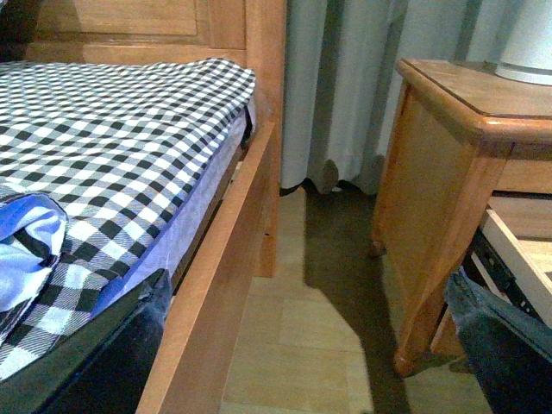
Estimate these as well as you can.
Which one is more distant from the lens: point (485, 148) or point (298, 44)? -> Point (298, 44).
Would you say the nightstand near (449, 172) is behind the bed near (130, 128), depth-wise, from the camera's view? Write 1 for yes and 0 for no. -> 1
what depth is point (33, 109) at -> 385mm.
For this photo, is point (144, 300) or point (410, 37) closer to the camera? -> Point (144, 300).
